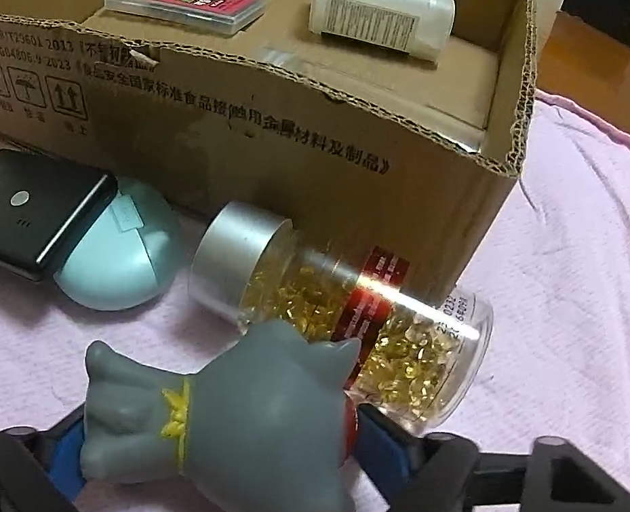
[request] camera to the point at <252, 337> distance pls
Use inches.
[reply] 4.9 inches.
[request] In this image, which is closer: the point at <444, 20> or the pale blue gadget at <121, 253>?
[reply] The pale blue gadget at <121, 253>.
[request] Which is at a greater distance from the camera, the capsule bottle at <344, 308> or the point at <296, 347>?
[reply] The capsule bottle at <344, 308>.
